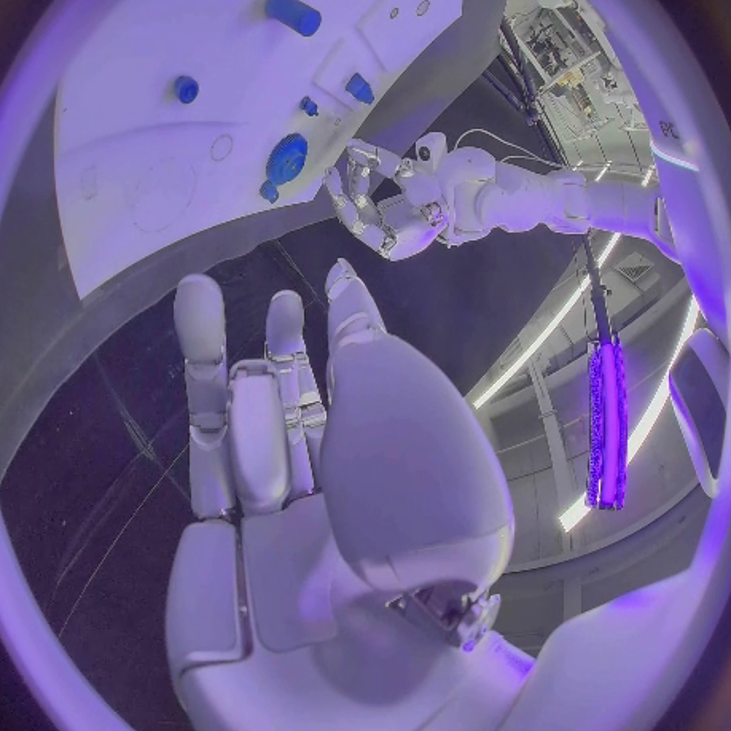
Tell me the distance from the viewpoint to the spot at pixel (228, 254). 27.9 centimetres
what depth is the spot at pixel (317, 128) at 21.6 centimetres
Depth reading at the spot at pixel (281, 196)? 28.4 centimetres
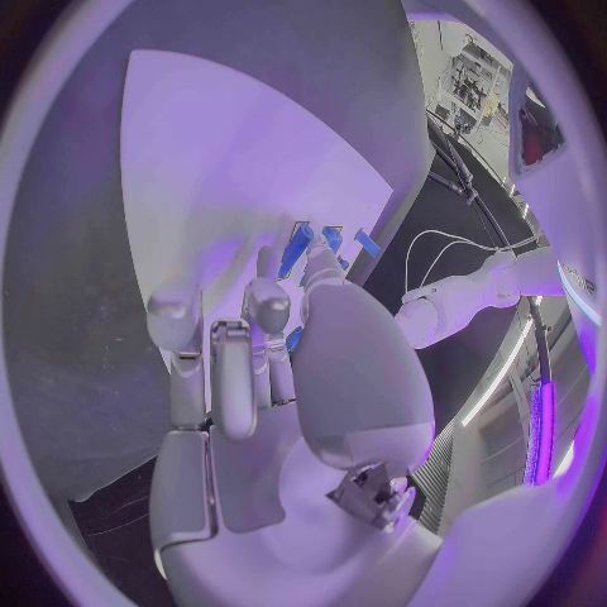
Tell me the distance from the viewpoint to the spot at pixel (369, 176). 19.6 centimetres
what depth is the spot at pixel (194, 221) at 8.4 centimetres
Depth reading at the spot at pixel (196, 181)? 7.1 centimetres
